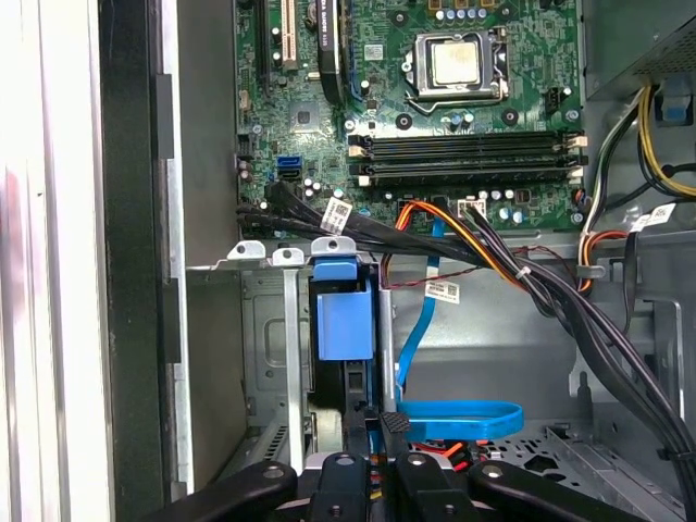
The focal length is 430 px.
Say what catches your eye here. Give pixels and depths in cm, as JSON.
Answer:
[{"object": "disk", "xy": [338, 327], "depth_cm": 16.9}]

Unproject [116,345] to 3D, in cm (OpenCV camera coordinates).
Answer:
(-8.3, 2.8, 15.5)

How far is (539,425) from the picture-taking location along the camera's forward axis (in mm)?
318

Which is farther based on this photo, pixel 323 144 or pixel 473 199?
pixel 323 144

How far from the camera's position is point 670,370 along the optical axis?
228 millimetres

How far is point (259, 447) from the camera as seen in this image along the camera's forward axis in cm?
27.7

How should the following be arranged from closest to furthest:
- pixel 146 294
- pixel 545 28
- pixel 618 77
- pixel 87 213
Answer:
pixel 146 294 < pixel 618 77 < pixel 545 28 < pixel 87 213

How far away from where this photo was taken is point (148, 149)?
0.15m

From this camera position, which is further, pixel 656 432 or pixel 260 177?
pixel 260 177

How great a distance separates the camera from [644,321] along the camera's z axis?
0.840 ft

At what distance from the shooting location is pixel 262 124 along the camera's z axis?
313 mm

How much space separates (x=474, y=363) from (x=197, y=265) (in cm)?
22.4

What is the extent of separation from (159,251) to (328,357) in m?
0.07

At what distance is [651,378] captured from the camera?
7.97 inches

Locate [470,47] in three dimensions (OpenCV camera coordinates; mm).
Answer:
(88, -155, 302)

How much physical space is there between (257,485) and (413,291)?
0.24m

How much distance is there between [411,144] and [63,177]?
0.902 feet

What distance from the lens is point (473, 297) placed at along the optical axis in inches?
12.75
